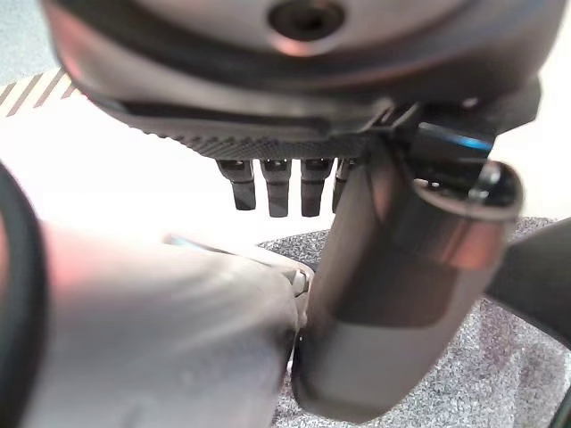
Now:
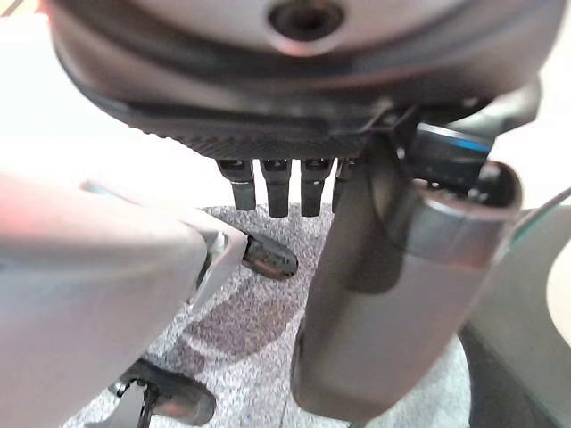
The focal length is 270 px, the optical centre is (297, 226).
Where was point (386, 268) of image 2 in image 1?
on the gripper
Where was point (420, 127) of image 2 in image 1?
moved
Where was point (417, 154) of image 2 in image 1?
on the gripper
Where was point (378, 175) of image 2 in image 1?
on the gripper
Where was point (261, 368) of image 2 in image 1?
hidden
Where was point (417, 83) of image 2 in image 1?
on the gripper
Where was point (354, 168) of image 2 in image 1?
on the gripper
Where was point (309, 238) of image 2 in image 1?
hidden
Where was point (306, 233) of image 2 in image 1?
hidden
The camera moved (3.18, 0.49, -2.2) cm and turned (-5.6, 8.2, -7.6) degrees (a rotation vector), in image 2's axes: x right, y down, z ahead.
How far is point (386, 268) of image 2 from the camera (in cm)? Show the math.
In image 1: it moves with the camera, so can't triangulate
Depth ≈ 6.2 cm
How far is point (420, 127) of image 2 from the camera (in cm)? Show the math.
In image 1: it moved, so can't triangulate
Depth ≈ 5.6 cm
